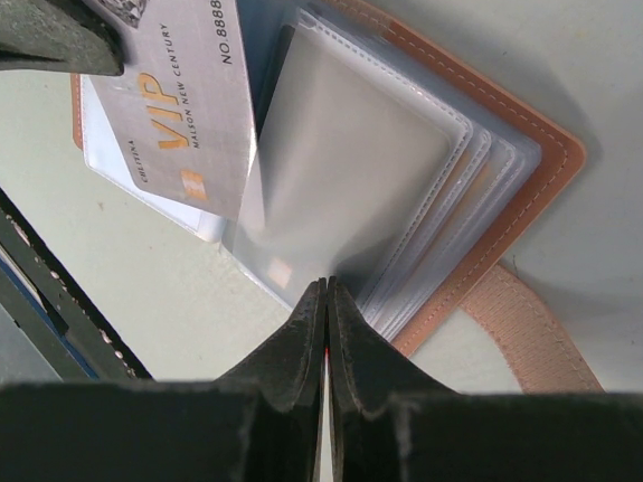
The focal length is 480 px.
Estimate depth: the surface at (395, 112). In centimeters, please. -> Close to 11.4 cm.
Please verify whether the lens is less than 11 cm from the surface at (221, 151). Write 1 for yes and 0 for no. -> 0
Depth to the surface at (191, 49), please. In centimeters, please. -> It's roughly 12.4 cm from the lens.
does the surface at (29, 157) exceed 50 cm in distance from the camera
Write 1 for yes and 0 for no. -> 0
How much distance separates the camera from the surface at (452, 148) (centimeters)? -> Maybe 11.0 cm.
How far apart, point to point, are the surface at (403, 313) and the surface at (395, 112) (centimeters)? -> Estimated: 6.1 cm.
